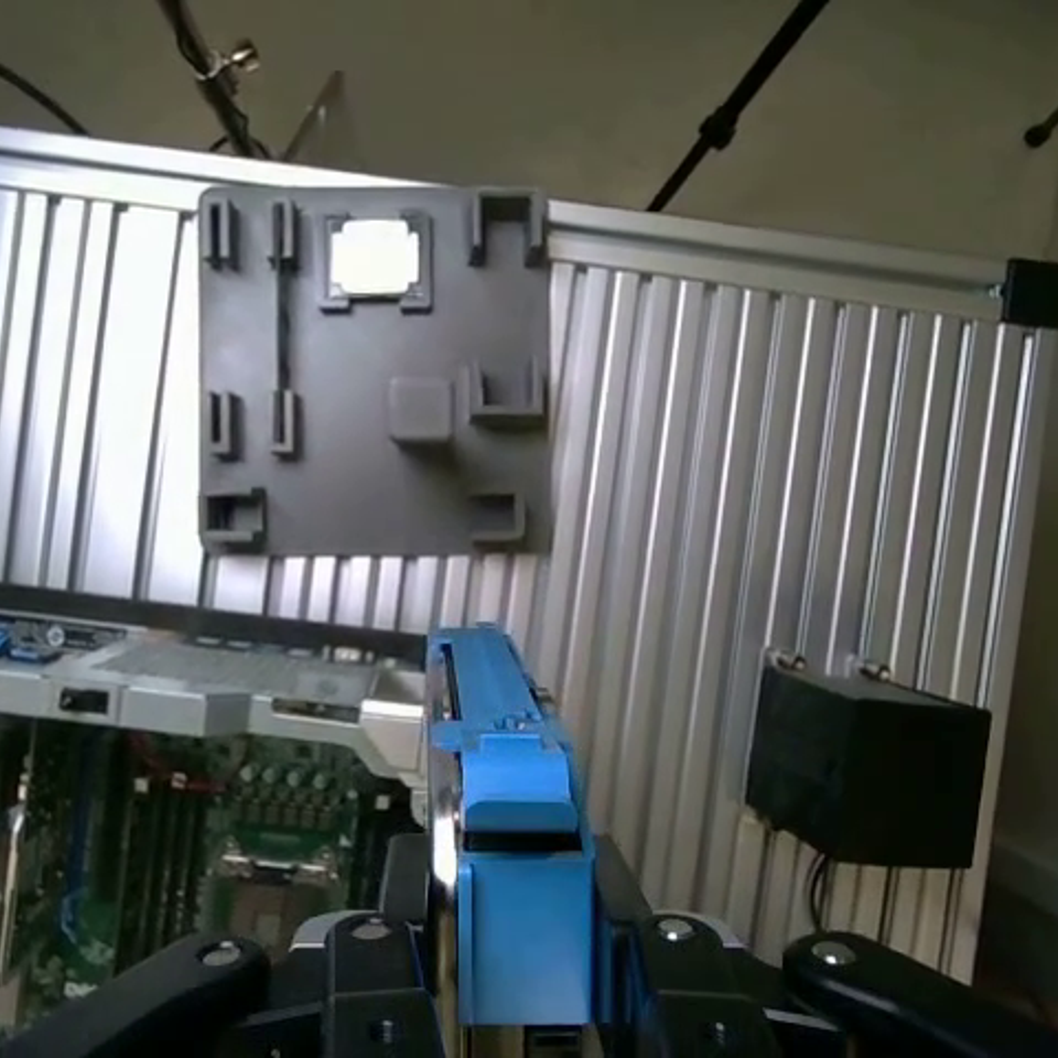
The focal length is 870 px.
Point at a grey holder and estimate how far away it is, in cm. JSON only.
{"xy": [375, 318], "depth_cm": 51.4}
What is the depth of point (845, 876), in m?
0.53
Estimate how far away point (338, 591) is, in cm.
52.2
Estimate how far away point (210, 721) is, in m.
0.35
